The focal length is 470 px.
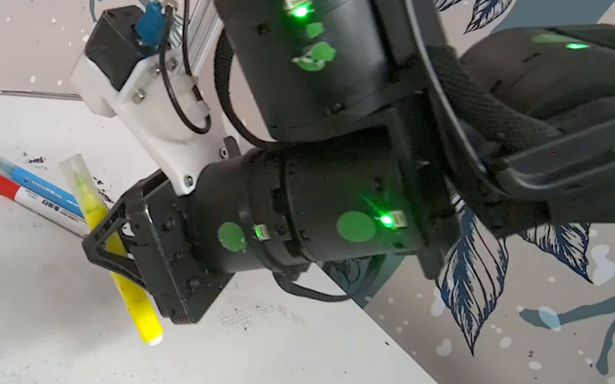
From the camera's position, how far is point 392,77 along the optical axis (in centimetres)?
18.9

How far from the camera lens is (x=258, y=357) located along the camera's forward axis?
48.3 centimetres

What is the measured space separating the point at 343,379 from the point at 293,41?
44.8cm

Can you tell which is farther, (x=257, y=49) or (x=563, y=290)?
(x=563, y=290)

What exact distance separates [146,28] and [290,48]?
0.329 ft

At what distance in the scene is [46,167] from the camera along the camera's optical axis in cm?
50.3

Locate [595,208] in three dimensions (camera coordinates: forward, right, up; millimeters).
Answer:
(188, 92, -6)

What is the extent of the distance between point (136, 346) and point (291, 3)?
328 mm

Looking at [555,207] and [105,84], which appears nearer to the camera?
[555,207]

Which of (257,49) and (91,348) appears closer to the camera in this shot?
(257,49)

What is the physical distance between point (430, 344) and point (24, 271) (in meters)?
0.571

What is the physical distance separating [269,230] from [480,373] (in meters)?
0.589

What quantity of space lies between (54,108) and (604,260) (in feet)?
2.356

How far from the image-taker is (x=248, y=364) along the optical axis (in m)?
0.468

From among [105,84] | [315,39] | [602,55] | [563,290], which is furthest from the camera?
[563,290]

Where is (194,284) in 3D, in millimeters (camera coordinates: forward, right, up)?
(234, -59, -45)

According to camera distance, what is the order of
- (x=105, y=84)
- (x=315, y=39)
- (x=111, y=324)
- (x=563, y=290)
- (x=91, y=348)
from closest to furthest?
(x=315, y=39) < (x=105, y=84) < (x=91, y=348) < (x=111, y=324) < (x=563, y=290)

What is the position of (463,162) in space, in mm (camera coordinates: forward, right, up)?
(190, 53, 9)

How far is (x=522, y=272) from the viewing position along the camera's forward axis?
2.217 feet

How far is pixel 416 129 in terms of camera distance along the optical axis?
0.650 ft

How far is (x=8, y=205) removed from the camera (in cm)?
41.8

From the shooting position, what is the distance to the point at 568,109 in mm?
186

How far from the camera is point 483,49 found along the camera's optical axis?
238mm
